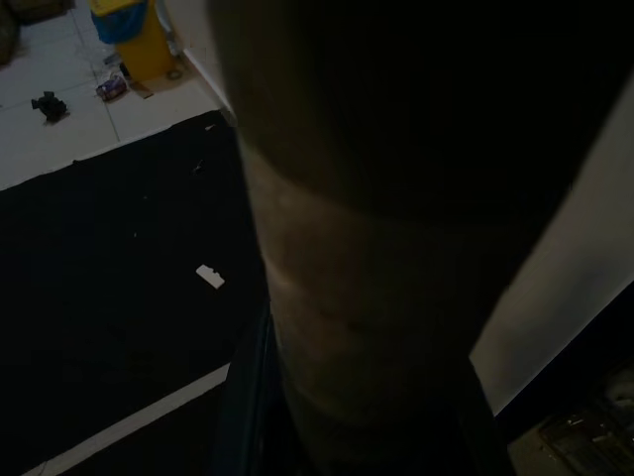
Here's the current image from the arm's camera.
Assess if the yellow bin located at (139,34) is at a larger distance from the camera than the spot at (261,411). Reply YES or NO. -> YES.
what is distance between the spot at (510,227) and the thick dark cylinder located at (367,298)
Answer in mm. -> Approximately 20 mm.
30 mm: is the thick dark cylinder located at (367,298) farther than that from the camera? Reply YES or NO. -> YES.
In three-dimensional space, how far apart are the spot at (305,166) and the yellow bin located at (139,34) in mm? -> They're about 1022 mm apart.
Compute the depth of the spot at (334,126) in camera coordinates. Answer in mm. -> Close to 42 mm.
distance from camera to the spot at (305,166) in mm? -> The depth is 45 mm.
